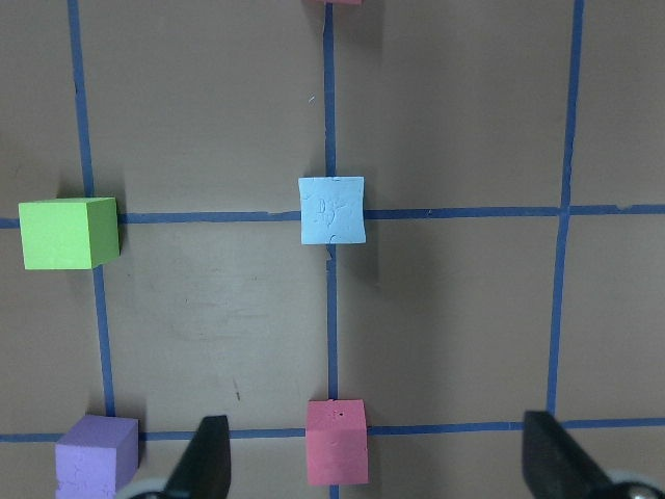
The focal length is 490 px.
pixel [342, 220] depth (from camera):
44.3 cm
which farther pixel [45, 283] vs pixel [32, 208]:
pixel [45, 283]
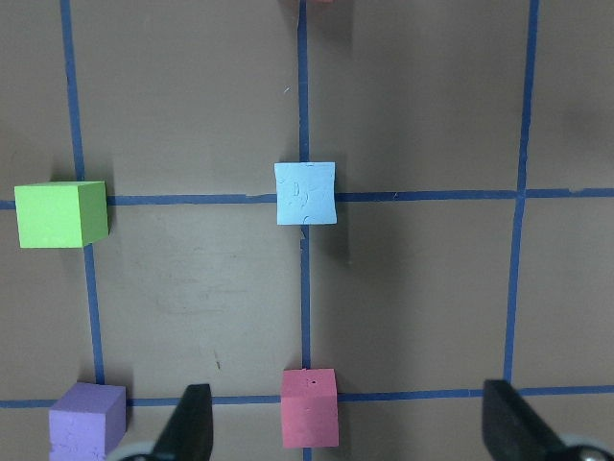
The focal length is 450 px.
pixel [528, 381] depth (from camera):
55.7 cm
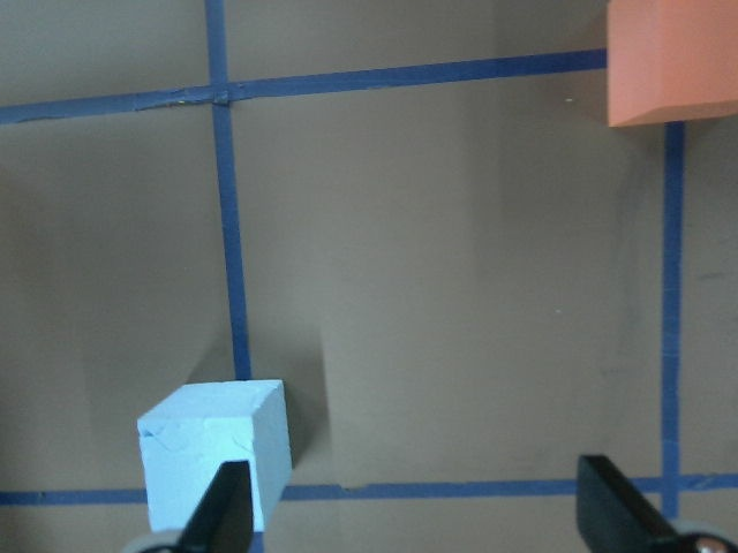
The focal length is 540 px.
pixel [155, 525] depth (from camera):
26.8 cm
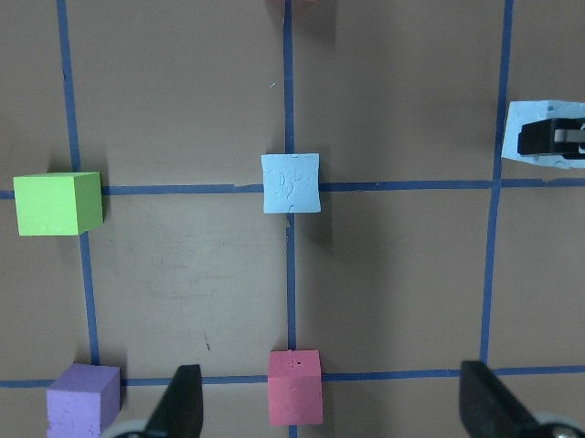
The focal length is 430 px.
pixel [162, 294] depth (from camera):
52.0 cm
